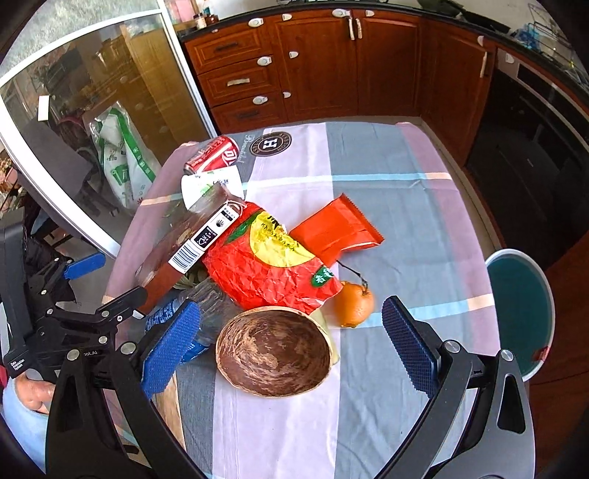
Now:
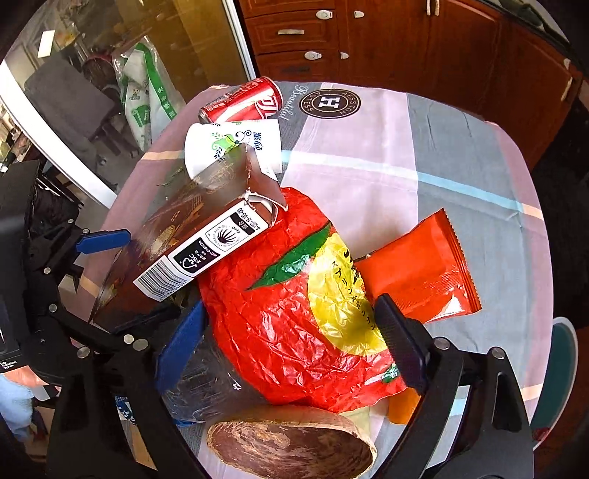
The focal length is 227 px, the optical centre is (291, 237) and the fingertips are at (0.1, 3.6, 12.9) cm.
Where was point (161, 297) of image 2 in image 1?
[184, 270]
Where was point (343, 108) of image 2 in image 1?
[279, 146]
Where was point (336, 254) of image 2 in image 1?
[263, 219]
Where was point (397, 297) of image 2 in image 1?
[318, 241]
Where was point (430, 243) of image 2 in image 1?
[336, 211]
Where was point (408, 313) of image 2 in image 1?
[327, 248]
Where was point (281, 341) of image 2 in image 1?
[238, 266]
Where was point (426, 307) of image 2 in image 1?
[339, 243]
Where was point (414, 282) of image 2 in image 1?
[328, 232]
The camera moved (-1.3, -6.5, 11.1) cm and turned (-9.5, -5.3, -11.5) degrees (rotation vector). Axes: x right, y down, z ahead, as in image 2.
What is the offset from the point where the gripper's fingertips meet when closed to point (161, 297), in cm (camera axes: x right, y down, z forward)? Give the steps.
In image 1: (184, 270)
Lens distortion: too large to triangulate
Estimated depth ≈ 11.4 cm
Right of the camera ≈ -7.7 cm
Down from the camera ≈ 3.5 cm
Offset = (right, down, depth) − fingertips = (-7.7, 3.5, 11.4) − (0.1, 3.6, 12.9) = (-7.8, -0.1, -1.5) cm
Between the fingers? no
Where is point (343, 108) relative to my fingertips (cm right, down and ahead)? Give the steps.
In image 1: (279, 146)
Lens distortion: too large to triangulate
Estimated depth ≈ 25.6 cm
Right of the camera ≈ 6.8 cm
Down from the camera ≈ -16.8 cm
Offset = (right, down, depth) − fingertips = (6.8, -16.8, 25.6) − (0.1, 3.6, 12.9) = (6.7, -20.4, 12.7) cm
Between the fingers? no
